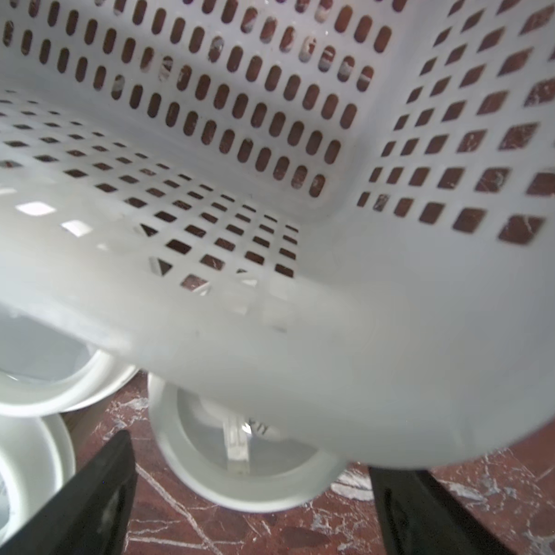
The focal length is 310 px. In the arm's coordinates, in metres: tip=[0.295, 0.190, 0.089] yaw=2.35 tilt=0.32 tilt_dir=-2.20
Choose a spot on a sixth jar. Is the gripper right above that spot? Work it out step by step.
Sixth jar: at (236, 457)
Where the gripper would land: (253, 432)
Offset right in the picture ≈ -0.006 m
Offset up in the picture ≈ -0.007 m
Picture right, in the arm's axes = (cos(yaw), sin(yaw)) = (cos(2.35), sin(2.35)) = (-0.703, 0.711)
Picture up, in the arm's axes = (-sin(yaw), cos(yaw)) = (-0.711, -0.703)
Move = offset right × picture right + offset up × picture up = -0.006 × (-0.703, 0.711) + (-0.007) × (-0.711, -0.703) = (0.009, 0.001) m
Target = tip + move = (0.295, 0.190) + (0.009, 0.001) = (0.304, 0.191) m
Distance to move = √(0.009² + 0.001²) = 0.009 m
Lined up (within 0.02 m)? 0.009 < 0.02, so yes
